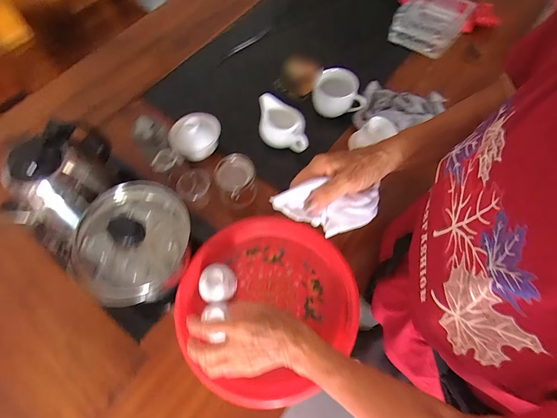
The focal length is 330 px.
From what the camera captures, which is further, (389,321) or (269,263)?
(269,263)

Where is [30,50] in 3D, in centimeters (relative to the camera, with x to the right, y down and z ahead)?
(-88.6, -56.7, 118.9)

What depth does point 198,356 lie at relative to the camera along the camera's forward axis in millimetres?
390

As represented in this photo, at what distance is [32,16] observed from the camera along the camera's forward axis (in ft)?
3.586

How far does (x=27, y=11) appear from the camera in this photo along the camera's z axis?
1.077 meters

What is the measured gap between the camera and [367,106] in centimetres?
63.2

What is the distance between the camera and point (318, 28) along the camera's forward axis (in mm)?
854

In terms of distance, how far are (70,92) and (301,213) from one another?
2.080ft

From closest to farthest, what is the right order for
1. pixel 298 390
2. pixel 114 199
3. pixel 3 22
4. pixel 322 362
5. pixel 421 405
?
pixel 421 405, pixel 322 362, pixel 298 390, pixel 114 199, pixel 3 22

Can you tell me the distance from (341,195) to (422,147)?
0.115 m

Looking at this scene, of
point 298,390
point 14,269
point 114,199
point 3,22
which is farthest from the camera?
point 3,22

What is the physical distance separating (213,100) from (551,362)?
758 mm

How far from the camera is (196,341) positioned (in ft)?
1.293

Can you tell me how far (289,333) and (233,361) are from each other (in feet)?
0.237

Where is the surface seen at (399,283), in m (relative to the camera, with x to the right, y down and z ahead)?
(0.151, 0.093, 0.418)

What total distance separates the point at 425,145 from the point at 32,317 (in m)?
0.611

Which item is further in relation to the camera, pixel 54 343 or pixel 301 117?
pixel 301 117

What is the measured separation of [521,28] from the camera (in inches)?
29.34

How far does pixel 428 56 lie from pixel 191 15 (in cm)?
55.6

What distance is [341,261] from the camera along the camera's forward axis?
20.53 inches

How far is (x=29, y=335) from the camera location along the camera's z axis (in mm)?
495

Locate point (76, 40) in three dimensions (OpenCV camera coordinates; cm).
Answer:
(-74.7, -62.3, 123.0)

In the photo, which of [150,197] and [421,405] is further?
[150,197]
